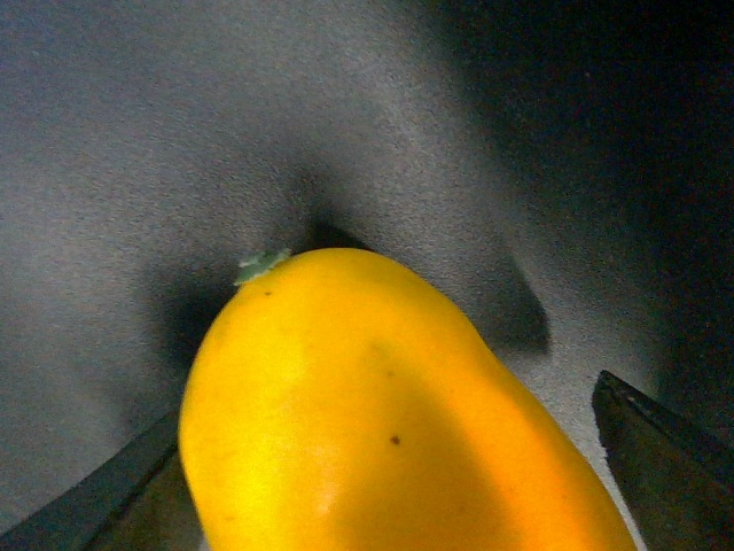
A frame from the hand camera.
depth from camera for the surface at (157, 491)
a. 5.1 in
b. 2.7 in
b.
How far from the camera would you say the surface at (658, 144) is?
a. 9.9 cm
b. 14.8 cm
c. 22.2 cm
a.
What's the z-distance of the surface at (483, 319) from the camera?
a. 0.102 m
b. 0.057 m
a.
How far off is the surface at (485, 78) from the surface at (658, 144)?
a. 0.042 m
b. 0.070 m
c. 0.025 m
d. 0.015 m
a.
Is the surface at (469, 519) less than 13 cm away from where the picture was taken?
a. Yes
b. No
a.
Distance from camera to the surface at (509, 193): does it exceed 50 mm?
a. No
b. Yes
b.
